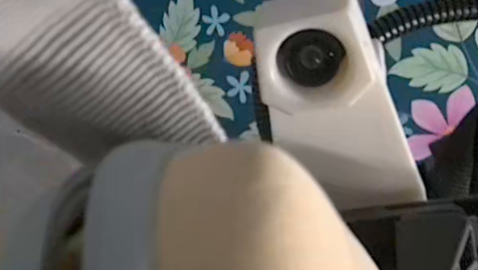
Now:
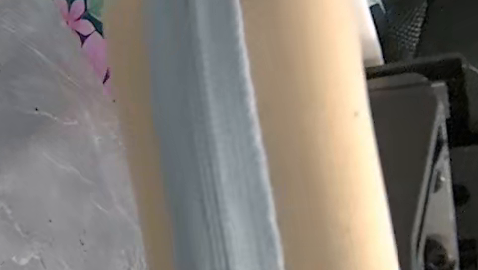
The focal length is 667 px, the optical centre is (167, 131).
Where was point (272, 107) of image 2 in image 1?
moved
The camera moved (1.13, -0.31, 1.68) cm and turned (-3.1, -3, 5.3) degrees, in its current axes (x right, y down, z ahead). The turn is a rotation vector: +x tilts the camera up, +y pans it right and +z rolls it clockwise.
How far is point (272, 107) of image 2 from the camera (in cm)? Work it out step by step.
Same point in image 1: it moved, so can't triangulate
Depth ≈ 9.9 cm
